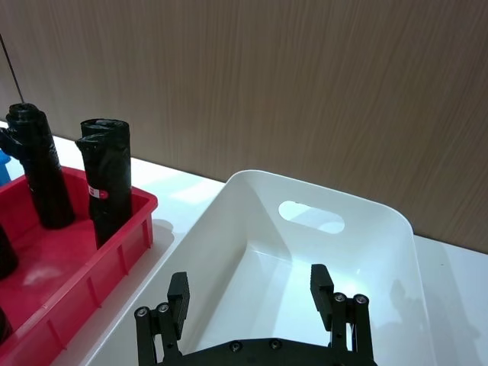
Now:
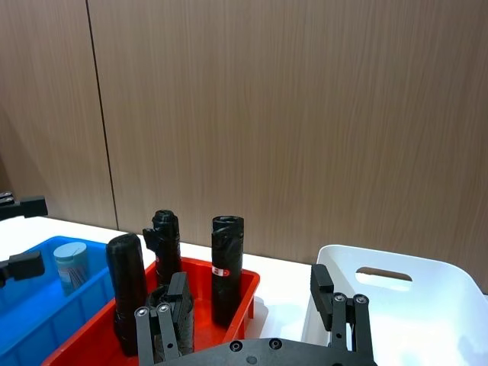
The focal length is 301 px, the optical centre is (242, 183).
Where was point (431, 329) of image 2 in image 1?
[355, 276]
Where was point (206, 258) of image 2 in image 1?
hidden
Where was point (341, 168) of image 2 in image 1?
[290, 67]
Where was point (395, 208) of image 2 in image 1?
[352, 128]
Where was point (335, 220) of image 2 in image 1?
[278, 136]
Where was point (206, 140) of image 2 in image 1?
[115, 10]
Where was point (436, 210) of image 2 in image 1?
[403, 136]
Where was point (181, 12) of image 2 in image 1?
out of view
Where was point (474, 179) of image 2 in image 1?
[462, 98]
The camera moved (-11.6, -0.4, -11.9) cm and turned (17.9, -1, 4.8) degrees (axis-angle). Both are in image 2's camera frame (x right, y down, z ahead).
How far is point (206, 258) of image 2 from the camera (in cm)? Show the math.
In image 1: hidden, so can't triangulate
Depth by eye: about 63.5 cm
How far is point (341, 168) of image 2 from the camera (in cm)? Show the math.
In image 1: (290, 67)
Lens distortion: small
With the camera's turn undone = (290, 67) rotated by (-17.9, 1, -4.8) degrees = (287, 163)
Parallax in x = 287 - 341 = -54 px
Pixels from centre = 287 - 242 = 45 px
Depth = (focal length * move right - pixels from centre * move ahead) / parallax = (301 * (-11.6) - 45 * (-11.9)) / (-54) = (-3491.6 - (-535.5)) / (-54) = -2956.1 / (-54) = 54.7 cm
